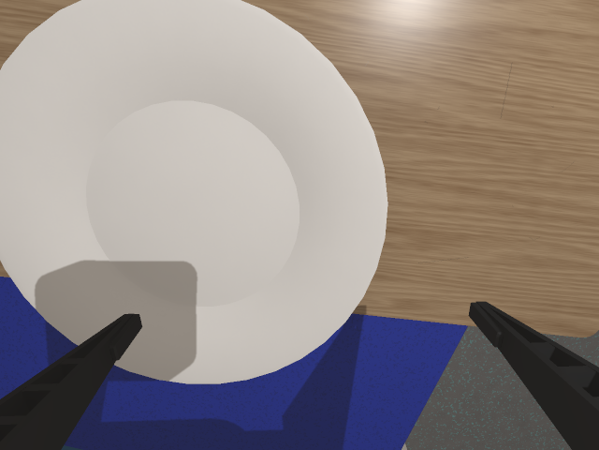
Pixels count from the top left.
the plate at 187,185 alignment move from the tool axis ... 5.5 centimetres left / 2.7 centimetres up
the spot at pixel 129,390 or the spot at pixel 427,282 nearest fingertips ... the spot at pixel 427,282
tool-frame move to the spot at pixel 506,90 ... 9.3 centimetres right / 6.9 centimetres up / 7.1 centimetres forward
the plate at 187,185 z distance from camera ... 15.7 centimetres
